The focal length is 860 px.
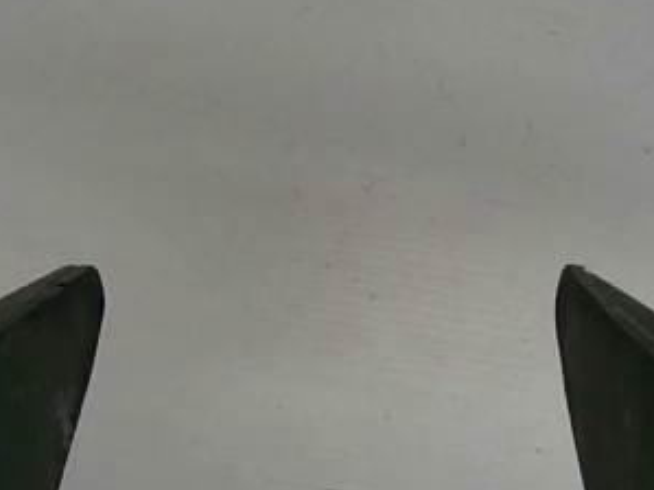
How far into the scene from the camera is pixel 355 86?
39.1 cm

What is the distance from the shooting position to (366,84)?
390mm

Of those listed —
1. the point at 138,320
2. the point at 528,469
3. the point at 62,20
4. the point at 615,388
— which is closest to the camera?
the point at 615,388

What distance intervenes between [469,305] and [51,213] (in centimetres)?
18.9

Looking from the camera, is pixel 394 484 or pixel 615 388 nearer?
pixel 615 388

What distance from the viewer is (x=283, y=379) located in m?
0.366

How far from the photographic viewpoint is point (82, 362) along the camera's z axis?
0.482 ft

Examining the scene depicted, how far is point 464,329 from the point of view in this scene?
0.365 meters

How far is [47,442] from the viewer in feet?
0.430

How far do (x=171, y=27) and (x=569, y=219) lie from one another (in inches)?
8.03

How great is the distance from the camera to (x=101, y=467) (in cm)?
36.3

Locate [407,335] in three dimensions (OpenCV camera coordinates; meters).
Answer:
(0.035, 0.038, 0.366)

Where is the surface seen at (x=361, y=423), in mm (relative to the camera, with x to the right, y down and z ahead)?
(15, 73, 360)

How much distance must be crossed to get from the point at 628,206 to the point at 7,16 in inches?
11.91

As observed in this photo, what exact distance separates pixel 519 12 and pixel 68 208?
0.226 m

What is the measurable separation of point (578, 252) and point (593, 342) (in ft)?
0.822

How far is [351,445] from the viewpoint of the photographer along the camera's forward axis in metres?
0.358

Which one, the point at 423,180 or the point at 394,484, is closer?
the point at 394,484

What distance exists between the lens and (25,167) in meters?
0.392

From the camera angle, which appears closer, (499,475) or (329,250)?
(499,475)

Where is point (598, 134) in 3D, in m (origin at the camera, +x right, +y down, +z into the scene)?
(0.122, -0.050, 0.379)

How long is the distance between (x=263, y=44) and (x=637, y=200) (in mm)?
184

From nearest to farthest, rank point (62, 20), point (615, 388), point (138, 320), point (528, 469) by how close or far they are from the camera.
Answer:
point (615, 388), point (528, 469), point (138, 320), point (62, 20)
